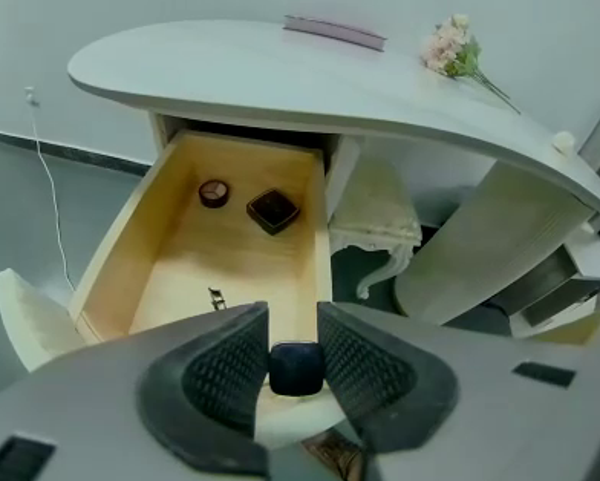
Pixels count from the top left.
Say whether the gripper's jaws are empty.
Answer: No, the jaws are holding a small dark object.
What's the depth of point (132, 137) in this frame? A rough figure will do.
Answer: 0.82 meters
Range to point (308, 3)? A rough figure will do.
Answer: 0.42 meters
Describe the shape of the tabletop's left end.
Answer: Rounded and curved
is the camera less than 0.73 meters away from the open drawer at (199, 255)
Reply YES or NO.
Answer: YES
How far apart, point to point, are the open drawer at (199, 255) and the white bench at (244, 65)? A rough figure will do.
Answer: 0.25 meters
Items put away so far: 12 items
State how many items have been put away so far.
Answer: 12 items have been put away so far.
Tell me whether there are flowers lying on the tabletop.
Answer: Yes, a bunch of flowers is lying on the tabletop.
